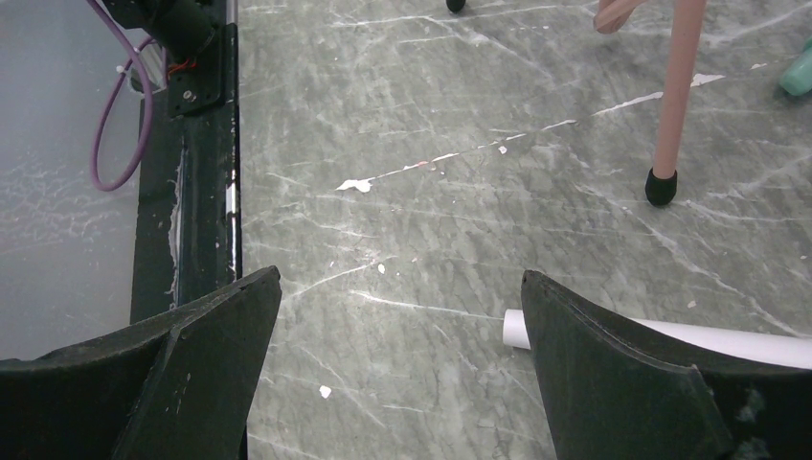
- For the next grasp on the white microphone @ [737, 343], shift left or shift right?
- right
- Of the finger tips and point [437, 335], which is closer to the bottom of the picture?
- point [437, 335]
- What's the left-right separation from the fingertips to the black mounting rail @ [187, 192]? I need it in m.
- left by 0.231 m
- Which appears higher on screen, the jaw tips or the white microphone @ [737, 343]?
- the jaw tips
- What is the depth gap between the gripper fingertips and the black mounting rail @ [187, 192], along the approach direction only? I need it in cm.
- 22.3 cm
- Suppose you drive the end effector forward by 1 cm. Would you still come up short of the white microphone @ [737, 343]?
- yep
